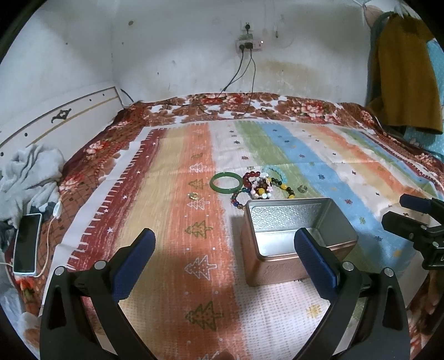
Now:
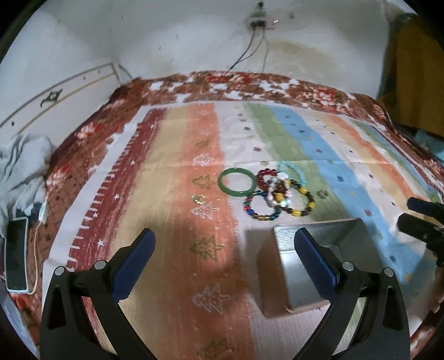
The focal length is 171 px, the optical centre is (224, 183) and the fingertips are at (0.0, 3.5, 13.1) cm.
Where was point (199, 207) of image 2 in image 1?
[193, 201]
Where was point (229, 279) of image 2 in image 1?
[215, 252]
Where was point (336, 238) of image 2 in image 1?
[314, 221]
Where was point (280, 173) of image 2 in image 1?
[262, 173]
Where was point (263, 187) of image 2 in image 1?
[248, 185]
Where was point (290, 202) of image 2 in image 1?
[271, 195]
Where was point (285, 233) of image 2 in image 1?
[258, 209]
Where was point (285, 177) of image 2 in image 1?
[266, 175]
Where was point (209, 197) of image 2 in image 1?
[202, 194]
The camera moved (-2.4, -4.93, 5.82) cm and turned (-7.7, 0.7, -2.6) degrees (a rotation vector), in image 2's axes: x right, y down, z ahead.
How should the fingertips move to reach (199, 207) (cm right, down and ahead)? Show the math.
Same point in image 1: (193, 201)
Lens distortion: small
With the camera's turn undone = (193, 201) rotated by (7.7, -0.7, 2.6) degrees = (191, 177)
Disparity in y = 177 - 207 = -30 px
Pixels from centre = 177 - 183 = -6 px
Depth = (focal length * move down - pixels from centre * move ahead) / disparity = (171 * (-4.93) - (-6) * 5.82) / (-30) = (-843.03 - (-34.92)) / (-30) = -808.11 / (-30) = 26.9 cm
Right of the camera ≈ -4.1 cm
Down from the camera ≈ 3.8 cm
From the fingertips = (right, down, depth) - fingertips = (-4.1, 3.8, 26.9) - (0.0, 3.5, 13.1) = (-4.1, 0.3, 13.8) cm
Would closing now pinch that exact spot? no
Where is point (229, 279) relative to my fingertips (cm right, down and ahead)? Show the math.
Same point in image 1: (215, 252)
Lens distortion: too large to triangulate
Depth ≈ 18.3 cm
Right of the camera ≈ 0.5 cm
Down from the camera ≈ 11.7 cm
From the fingertips = (right, down, depth) - fingertips = (0.5, 11.7, 18.3) - (0.0, 3.5, 13.1) = (0.5, 8.2, 5.2) cm
Would closing now pinch that exact spot? no
